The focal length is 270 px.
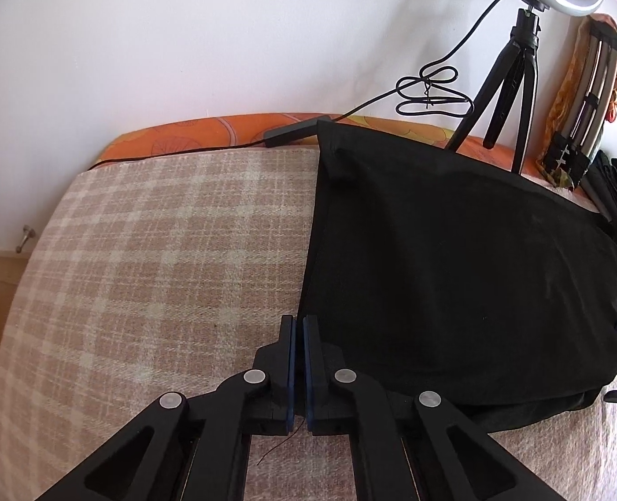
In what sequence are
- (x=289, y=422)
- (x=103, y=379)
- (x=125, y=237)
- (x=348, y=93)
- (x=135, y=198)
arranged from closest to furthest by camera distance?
(x=289, y=422) < (x=103, y=379) < (x=125, y=237) < (x=135, y=198) < (x=348, y=93)

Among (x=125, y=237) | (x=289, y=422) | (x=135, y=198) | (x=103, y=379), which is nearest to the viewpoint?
(x=289, y=422)

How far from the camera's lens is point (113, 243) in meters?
0.17

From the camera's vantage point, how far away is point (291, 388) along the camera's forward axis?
7.2 centimetres

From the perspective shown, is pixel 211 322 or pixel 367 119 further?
pixel 367 119

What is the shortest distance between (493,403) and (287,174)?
21.7cm

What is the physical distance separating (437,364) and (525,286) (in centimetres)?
10.1

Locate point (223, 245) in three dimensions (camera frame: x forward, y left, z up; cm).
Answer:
(16.9, 5.5, 0.3)

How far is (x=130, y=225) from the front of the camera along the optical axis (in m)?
0.18

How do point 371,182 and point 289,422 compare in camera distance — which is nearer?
point 289,422

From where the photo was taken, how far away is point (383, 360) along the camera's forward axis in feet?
0.41

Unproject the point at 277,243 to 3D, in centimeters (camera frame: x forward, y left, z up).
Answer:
(17.1, 2.0, 0.4)

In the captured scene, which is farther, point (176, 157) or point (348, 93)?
point (348, 93)

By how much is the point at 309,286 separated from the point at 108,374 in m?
0.13

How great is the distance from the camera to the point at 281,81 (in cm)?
26.8

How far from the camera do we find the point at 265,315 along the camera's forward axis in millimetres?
141

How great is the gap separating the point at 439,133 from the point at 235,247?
29.7 centimetres

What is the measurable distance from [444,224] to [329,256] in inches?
3.51

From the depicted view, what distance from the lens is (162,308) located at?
5.51 inches

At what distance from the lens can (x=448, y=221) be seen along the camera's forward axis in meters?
0.18

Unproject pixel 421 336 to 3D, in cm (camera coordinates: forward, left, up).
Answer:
(13.0, -6.1, -4.6)

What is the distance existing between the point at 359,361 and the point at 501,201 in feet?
0.62

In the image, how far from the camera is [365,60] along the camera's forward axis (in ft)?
0.80
